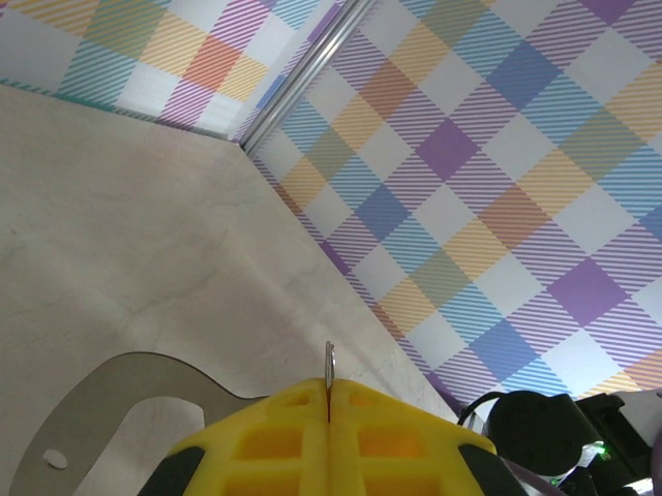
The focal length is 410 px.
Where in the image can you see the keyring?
(329, 364)

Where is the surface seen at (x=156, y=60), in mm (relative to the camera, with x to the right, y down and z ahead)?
(-266, -299, 637)

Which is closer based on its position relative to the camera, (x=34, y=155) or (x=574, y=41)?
(x=34, y=155)

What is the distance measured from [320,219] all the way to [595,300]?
542 millimetres

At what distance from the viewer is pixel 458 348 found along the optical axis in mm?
788

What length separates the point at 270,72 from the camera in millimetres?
837

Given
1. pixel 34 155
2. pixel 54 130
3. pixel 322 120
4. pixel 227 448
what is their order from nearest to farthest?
1. pixel 227 448
2. pixel 34 155
3. pixel 54 130
4. pixel 322 120

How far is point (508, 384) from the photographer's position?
753mm

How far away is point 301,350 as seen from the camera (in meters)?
0.535

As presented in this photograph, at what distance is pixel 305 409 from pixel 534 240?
74.7cm

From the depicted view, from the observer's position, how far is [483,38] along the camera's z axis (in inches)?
28.83

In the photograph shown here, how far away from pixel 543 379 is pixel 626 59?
55.2 centimetres

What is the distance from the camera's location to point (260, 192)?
2.599 ft

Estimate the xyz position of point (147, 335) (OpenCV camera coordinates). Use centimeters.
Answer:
(-16.9, 8.2, 38.4)

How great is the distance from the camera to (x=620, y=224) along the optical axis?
0.662 m

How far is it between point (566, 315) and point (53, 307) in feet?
2.462

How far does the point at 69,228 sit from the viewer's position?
407mm
